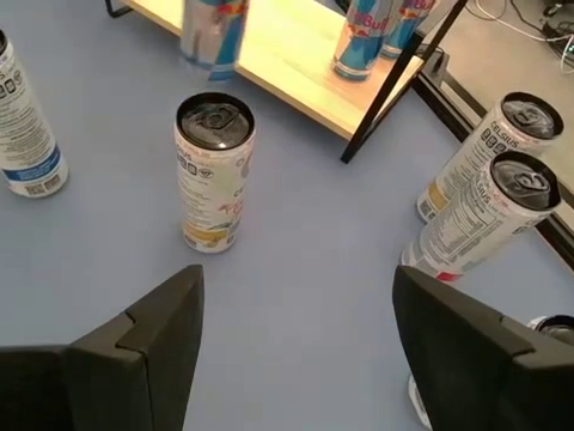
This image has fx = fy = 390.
Prompt: Determine the vertical component, in the gripper camera image, of the blue canned beverage at <356, 40>'s offset from the gripper's pointing line.
Response: 87 mm up

Prompt: Which side of the fingers is the blue canned beverage at <356, 40> on, and how far over?
Response: 91 mm to the right

Prompt: In the image from the wrist camera, what shift lines the gripper up on the white can at <521, 125>?
Response: 200 mm to the right / 13 mm up

Prompt: Need depth of the blue canned beverage at <356, 40> from the camera.
Response: roughly 443 mm

Prompt: In the direction the gripper is pointing, how far off is the white can at <521, 125>?
Response: roughly 232 mm

